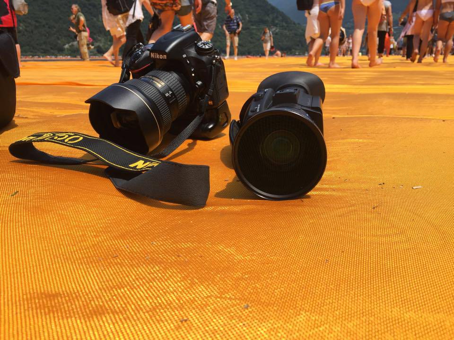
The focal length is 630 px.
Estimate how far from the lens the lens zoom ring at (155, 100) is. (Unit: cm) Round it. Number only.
78

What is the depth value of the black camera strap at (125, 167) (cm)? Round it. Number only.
70

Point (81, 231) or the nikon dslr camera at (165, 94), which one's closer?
point (81, 231)

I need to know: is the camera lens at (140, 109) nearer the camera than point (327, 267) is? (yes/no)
no

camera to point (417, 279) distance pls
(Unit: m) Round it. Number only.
0.52

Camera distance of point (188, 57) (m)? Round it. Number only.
0.86

